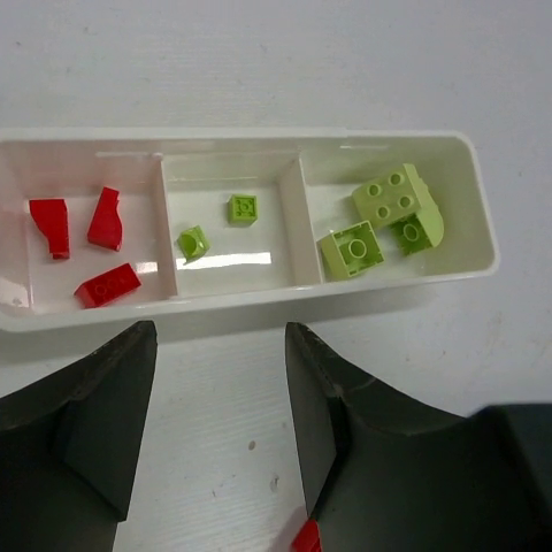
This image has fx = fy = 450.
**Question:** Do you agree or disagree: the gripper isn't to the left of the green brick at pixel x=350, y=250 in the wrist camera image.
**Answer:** disagree

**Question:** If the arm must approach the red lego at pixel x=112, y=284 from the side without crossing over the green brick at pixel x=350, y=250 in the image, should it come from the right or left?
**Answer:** left

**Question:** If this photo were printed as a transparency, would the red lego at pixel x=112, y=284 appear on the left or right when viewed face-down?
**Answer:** right

